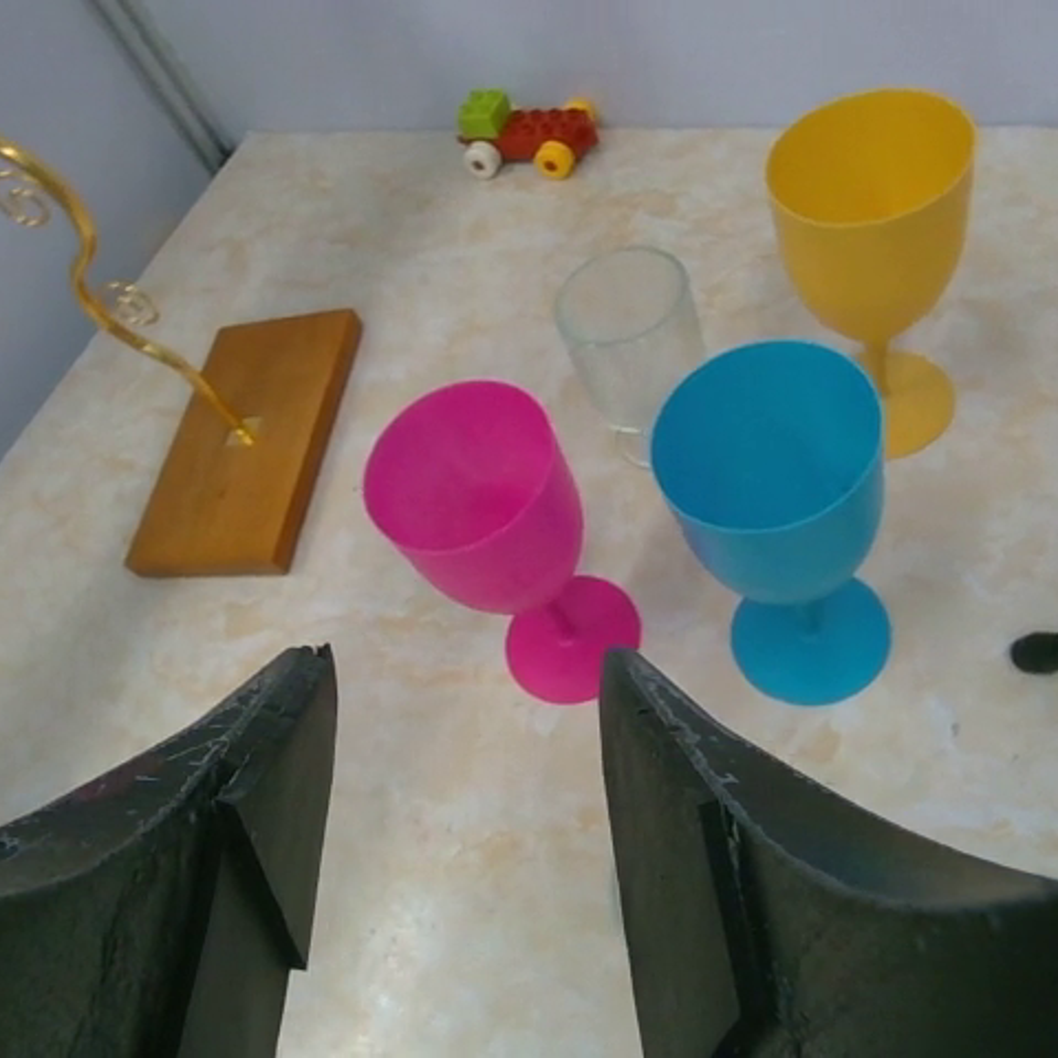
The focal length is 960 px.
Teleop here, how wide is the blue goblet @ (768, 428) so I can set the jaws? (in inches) approx. 2.8 in
